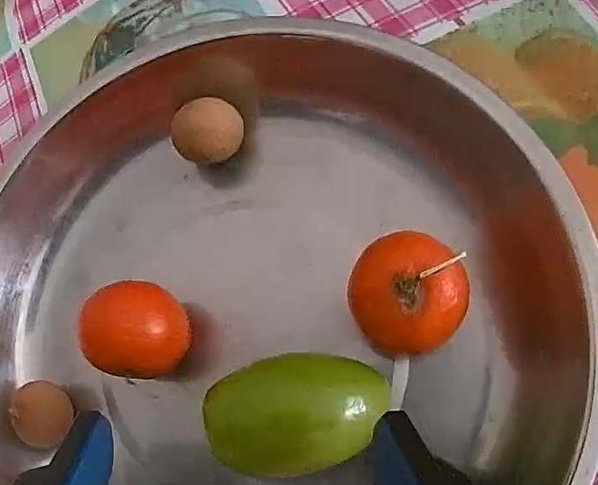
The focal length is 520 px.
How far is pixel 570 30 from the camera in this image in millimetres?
192

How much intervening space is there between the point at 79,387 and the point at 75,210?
74 mm

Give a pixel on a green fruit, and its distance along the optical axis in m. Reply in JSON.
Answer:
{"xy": [295, 413], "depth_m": 0.128}

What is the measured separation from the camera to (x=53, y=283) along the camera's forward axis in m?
0.20

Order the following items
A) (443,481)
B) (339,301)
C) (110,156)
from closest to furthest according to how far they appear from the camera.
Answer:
(443,481) < (339,301) < (110,156)

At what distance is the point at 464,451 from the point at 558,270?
0.07m

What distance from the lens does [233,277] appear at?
18.9 cm

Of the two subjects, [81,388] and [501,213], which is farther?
[81,388]

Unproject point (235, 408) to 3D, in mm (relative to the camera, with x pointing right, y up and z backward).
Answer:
(-16, -44, -132)

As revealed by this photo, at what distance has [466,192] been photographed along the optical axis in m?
0.17

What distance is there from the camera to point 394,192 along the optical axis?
0.18 meters

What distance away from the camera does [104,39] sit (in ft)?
0.78

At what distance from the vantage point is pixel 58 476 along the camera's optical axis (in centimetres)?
8.1

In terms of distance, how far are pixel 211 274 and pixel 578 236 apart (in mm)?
127

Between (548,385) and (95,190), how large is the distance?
0.18 metres

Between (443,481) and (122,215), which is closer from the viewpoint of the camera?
(443,481)

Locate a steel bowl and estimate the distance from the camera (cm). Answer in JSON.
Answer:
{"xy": [575, 248], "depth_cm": 13.6}

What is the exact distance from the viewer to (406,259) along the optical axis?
0.482 ft

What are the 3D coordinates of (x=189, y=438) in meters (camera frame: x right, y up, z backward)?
(-0.038, -0.070, -0.174)
